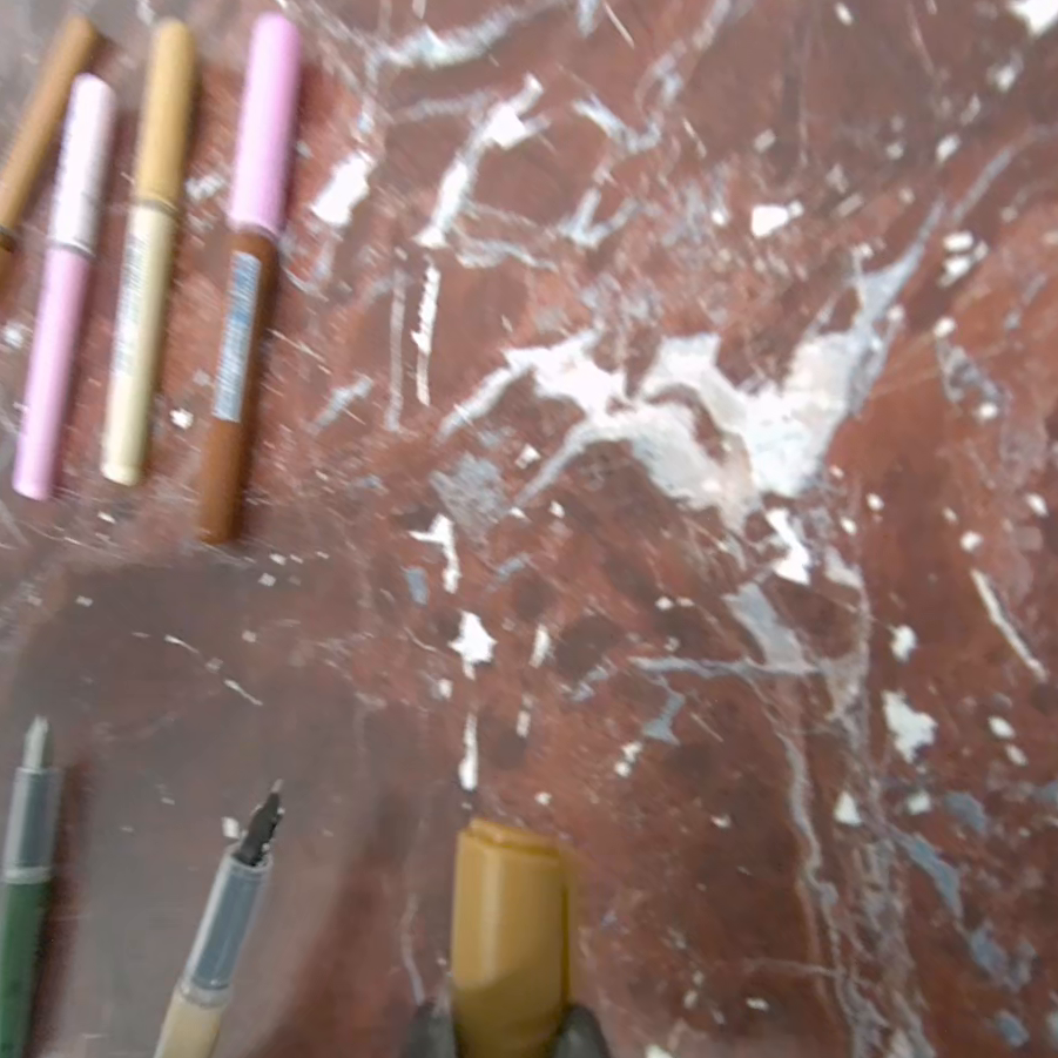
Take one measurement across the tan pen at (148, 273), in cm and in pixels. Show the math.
Physical size ≈ 14.2 cm
Edge pixels: (124, 483), (178, 21)
Size in pixels = √((178 - 124)² + (483 - 21)²) = 465 px
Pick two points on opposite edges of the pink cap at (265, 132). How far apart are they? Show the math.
Physical size ≈ 5.9 cm
Edge pixels: (255, 227), (278, 15)
Size in pixels = √((278 - 255)² + (227 - 15)²) = 213 px
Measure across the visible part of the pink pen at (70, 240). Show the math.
Physical size ≈ 14.1 cm
Edge pixels: (30, 496), (96, 78)
Size in pixels = √((96 - 30)² + (496 - 78)²) = 423 px
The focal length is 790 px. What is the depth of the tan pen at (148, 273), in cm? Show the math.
Depth = focal length × physical size / size in pixels = 790 × 14.2 / 465 = 24.1 cm
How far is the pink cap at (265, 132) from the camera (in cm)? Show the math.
Depth = focal length × physical size / size in pixels = 790 × 5.9 / 213 = 21.9 cm
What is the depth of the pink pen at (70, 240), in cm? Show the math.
Depth = focal length × physical size / size in pixels = 790 × 14.1 / 423 = 26.3 cm
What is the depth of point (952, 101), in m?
0.13
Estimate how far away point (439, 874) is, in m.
0.16
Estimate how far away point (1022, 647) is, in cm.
11.5
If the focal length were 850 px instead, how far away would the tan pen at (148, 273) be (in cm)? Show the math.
Depth = focal length × physical size / size in pixels = 850 × 14.2 / 465 = 26.0 cm
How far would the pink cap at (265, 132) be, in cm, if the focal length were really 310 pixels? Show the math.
Depth = focal length × physical size / size in pixels = 310 × 5.9 / 213 = 8.6 cm
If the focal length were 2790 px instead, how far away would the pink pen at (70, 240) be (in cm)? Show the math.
Depth = focal length × physical size / size in pixels = 2790 × 14.1 / 423 = 93.0 cm
